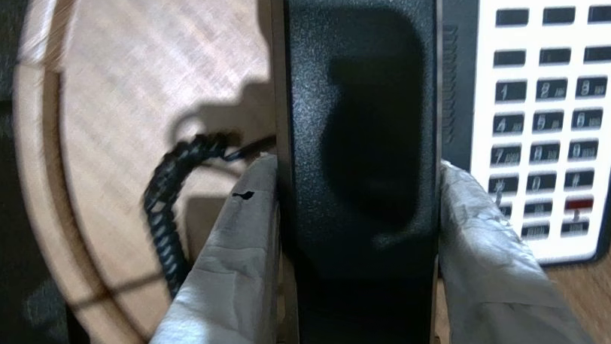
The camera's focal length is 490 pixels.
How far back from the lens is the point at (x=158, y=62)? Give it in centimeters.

26.3

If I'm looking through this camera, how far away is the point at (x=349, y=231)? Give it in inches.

4.9

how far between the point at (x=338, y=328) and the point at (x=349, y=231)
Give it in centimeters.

2.8

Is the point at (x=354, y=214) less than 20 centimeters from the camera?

yes

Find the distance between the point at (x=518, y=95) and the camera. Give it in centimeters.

22.8

